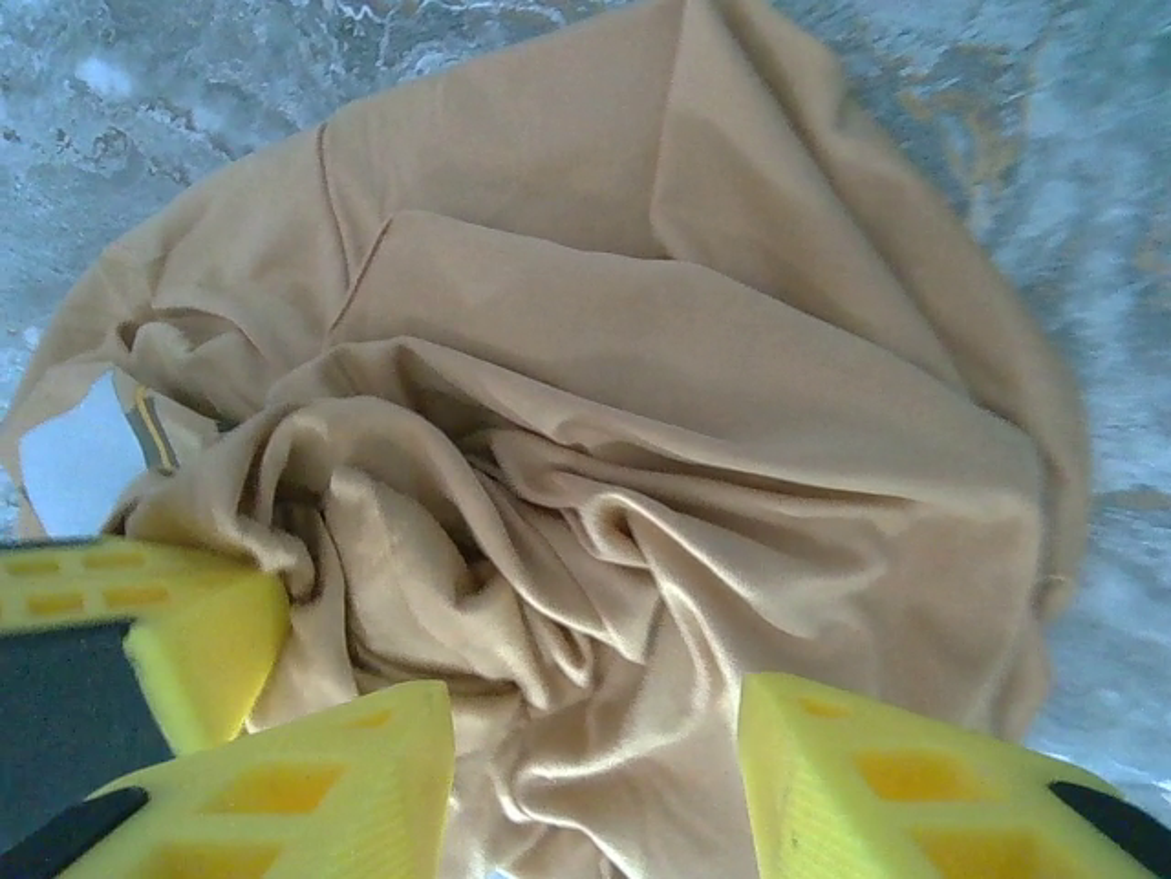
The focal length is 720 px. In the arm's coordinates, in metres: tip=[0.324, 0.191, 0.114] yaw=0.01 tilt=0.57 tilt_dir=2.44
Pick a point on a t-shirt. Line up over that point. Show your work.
T-shirt: pixel (604, 550)
Where the gripper would land: (716, 594)
Offset right in the image ≈ -0.025 m
Offset up in the image ≈ 0.007 m
Image right, in the arm's axes = (cos(yaw), sin(yaw)) = (cos(0.01), sin(0.01)) = (1.000, 0.010)
Image up, in the arm's axes = (-sin(yaw), cos(yaw)) = (-0.010, 1.000)
Move = offset right · image right + offset up · image up = -0.025 · (1.000, 0.010) + 0.007 · (-0.010, 1.000) = (-0.025, 0.007) m
Goal = tip + move = (0.324, 0.191) + (-0.025, 0.007) = (0.299, 0.198) m
Length of the move = √((-0.025)² + 0.007²) = 0.026 m
Lined up to begin with (within 0.02 m)? 0.026 ≥ 0.02, so no
